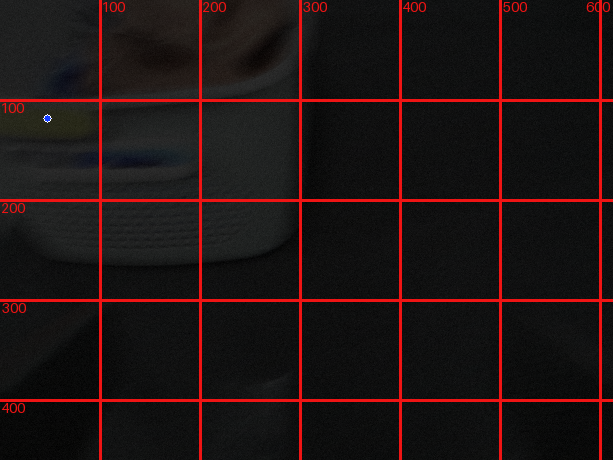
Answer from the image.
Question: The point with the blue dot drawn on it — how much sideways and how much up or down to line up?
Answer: 14.5 centimeters left; 2.4 centimeters up.

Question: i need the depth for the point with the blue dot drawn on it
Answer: 27.3 centimeters.

